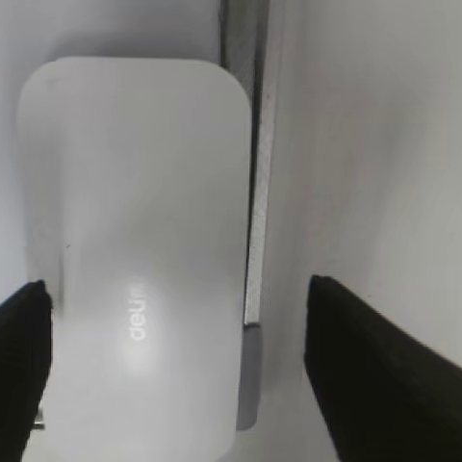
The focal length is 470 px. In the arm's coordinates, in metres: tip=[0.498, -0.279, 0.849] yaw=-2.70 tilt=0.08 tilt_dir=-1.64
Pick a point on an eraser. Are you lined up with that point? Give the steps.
Eraser: pixel (141, 232)
Where the gripper would land: (172, 276)
Offset right in the image ≈ -0.009 m
Offset up in the image ≈ 0.013 m
Image right, in the arm's axes = (cos(yaw), sin(yaw)) = (cos(-2.70), sin(-2.70)) = (-0.904, -0.427)
Image up, in the arm's axes = (-sin(yaw), cos(yaw)) = (0.427, -0.904)
Move = offset right × image right + offset up × image up = -0.009 × (-0.904, -0.427) + 0.013 × (0.427, -0.904) = (0.014, -0.008) m
Target = tip + move = (0.498, -0.279) + (0.014, -0.008) = (0.512, -0.287) m
Length of the move = √(0.014² + (-0.008)²) = 0.016 m
Lined up (within 0.02 m)? 0.016 < 0.02, so yes
